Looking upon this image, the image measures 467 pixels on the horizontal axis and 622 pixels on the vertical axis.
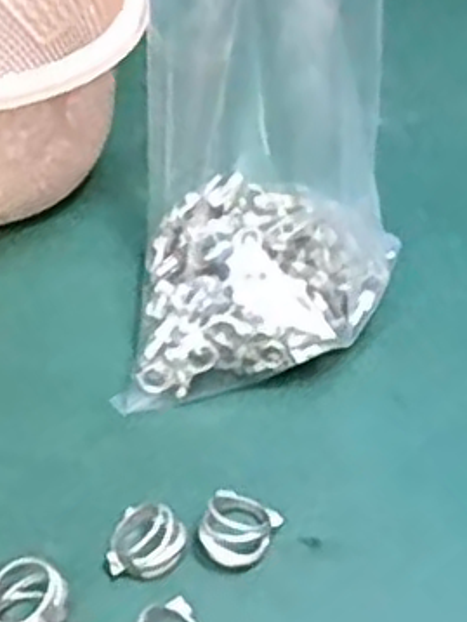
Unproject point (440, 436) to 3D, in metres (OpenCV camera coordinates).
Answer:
(0.076, 0.046, 0.380)

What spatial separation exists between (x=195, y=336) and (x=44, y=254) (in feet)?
0.31

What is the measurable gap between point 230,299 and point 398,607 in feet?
0.39

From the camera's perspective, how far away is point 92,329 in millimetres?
408

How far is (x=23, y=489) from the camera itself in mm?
358

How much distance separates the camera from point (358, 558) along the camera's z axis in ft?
1.12

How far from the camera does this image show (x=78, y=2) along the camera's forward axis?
474 millimetres

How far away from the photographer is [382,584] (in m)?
0.34

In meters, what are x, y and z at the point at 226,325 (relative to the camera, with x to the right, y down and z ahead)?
(-0.002, 0.005, 0.372)

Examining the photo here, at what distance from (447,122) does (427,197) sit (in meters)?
0.07

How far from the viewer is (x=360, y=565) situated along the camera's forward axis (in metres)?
0.34

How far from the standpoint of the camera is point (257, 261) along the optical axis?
0.39 meters

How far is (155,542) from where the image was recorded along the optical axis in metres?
0.33

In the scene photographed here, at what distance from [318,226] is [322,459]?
0.09m

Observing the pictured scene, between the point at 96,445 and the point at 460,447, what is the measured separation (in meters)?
0.13

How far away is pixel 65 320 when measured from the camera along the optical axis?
0.41 m

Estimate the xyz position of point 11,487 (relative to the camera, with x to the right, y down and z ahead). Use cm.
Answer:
(-7.4, 5.8, 35.8)
